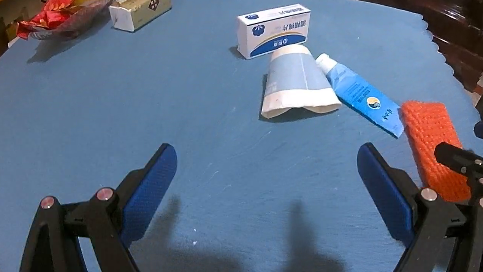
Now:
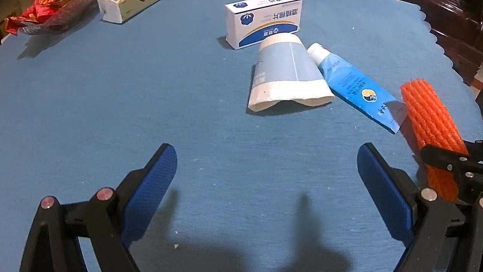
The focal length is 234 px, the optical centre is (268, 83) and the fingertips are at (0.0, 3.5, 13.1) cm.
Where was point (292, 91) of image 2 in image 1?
[302, 99]
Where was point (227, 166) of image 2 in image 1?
[238, 169]
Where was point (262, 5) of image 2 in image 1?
[273, 17]
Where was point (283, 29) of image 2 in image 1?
[292, 40]
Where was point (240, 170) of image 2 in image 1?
[251, 172]
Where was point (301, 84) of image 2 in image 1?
[310, 92]
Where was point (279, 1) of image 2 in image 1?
[288, 13]
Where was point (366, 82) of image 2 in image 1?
[370, 90]
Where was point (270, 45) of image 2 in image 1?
[280, 56]
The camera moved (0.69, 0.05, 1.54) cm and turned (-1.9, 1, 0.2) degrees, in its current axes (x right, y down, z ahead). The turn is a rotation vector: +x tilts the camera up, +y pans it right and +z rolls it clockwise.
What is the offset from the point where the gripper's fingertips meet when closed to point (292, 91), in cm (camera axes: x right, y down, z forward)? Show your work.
Same point in image 1: (302, 99)
Lens distortion: small
Corrected for the turn = (302, 99) rotated by (1.9, -1, -0.2) degrees = (298, 91)
Disparity in x = 298 − 292 = 6 px, too small to triangulate
Depth by eye ≈ 21.2 cm
Right of the camera = (x − centre x) × depth / focal length = (292 − 268) × 21.2 / 234 = 2.2 cm
Down from the camera = (y − centre y) × depth / focal length = (91 − 83) × 21.2 / 234 = 0.7 cm
Offset = (right, down, depth) − fingertips = (2.2, 0.7, 21.2) − (0.0, 3.5, 13.1) = (2.2, -2.8, 8.1) cm
If I closed now, would that point be between the fingertips? no
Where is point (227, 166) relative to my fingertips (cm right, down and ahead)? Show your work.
Same point in image 1: (238, 169)
Lens distortion: too large to triangulate
Depth by eye ≈ 18.3 cm
Right of the camera ≈ -3.4 cm
Down from the camera ≈ 6.8 cm
Offset = (right, down, depth) − fingertips = (-3.4, 6.8, 18.3) − (0.0, 3.5, 13.1) = (-3.4, 3.3, 5.2) cm
If I closed now, would that point be between the fingertips? no
